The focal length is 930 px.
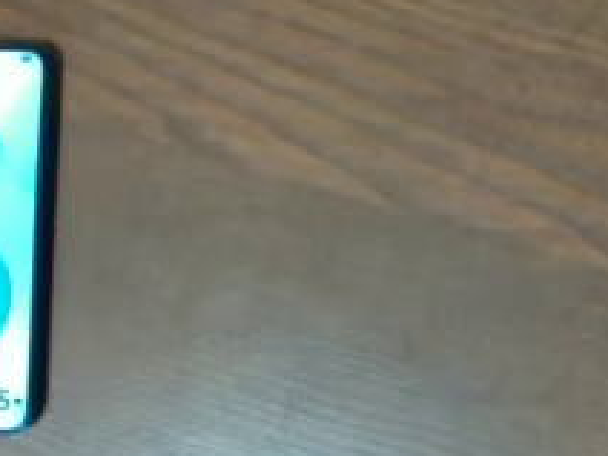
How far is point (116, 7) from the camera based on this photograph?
1.362 ft

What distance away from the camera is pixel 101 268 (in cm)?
40.4

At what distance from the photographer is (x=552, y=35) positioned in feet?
1.230

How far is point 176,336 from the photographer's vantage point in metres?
0.394

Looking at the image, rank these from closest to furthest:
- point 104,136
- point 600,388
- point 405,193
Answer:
point 600,388 → point 405,193 → point 104,136

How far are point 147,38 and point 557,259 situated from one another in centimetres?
19.3

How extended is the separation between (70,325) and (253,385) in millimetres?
80

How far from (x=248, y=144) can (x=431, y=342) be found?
0.364 ft

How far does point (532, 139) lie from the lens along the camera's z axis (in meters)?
0.372

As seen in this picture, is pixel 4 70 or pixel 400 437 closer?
pixel 400 437

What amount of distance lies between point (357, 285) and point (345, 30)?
105mm

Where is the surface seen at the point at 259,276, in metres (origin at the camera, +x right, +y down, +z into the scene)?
(-0.016, 0.020, 0.390)

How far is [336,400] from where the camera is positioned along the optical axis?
37.7cm

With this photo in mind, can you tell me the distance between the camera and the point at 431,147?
0.380 meters

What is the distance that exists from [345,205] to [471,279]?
0.196 ft

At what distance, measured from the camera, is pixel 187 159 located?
0.401m

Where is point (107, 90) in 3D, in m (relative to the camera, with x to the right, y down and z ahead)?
(-0.078, -0.056, 0.412)

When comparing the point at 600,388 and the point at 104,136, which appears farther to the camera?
the point at 104,136

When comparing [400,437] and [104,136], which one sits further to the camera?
[104,136]

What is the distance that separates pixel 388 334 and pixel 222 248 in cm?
7.7

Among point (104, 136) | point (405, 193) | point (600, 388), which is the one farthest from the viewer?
point (104, 136)

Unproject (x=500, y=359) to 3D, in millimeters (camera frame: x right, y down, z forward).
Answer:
(79, 53, 365)

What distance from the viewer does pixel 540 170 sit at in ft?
1.213
